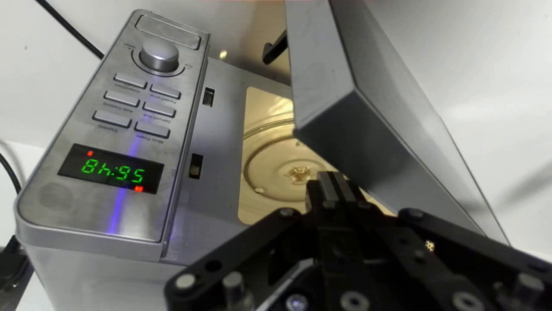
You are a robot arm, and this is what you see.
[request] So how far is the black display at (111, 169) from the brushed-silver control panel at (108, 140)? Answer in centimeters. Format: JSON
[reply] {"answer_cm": 2.3}
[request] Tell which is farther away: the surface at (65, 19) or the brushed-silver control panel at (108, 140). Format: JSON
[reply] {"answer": "surface at (65, 19)"}
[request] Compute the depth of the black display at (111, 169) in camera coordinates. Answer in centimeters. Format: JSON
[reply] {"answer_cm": 18.5}
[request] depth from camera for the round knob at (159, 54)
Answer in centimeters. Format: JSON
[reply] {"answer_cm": 25.1}
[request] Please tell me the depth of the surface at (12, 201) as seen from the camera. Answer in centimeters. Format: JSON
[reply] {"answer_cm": 41.9}
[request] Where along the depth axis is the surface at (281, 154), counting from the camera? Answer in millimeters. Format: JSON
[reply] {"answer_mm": 434}
